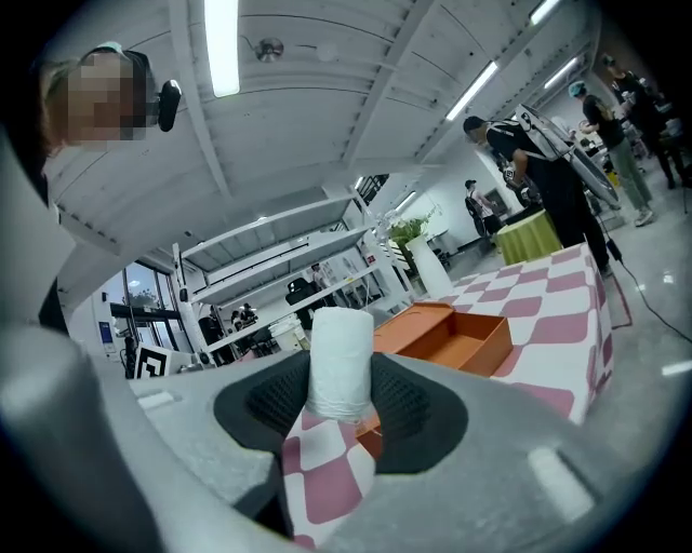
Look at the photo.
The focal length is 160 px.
At which pixel can you see the roll, and how far away, in metres? Answer: <340, 363>, 0.09 m
At which pixel can you see any box, and how far away, in metres? Answer: <467, 339>, 0.25 m
Estimate how far from the lens the point at <238, 171> is. Report lengths in metres. Answer: roughly 1.74 m
How long would a straight line from the point at <256, 216> to the point at <407, 132> be in metres? Answer: roughly 3.84 m
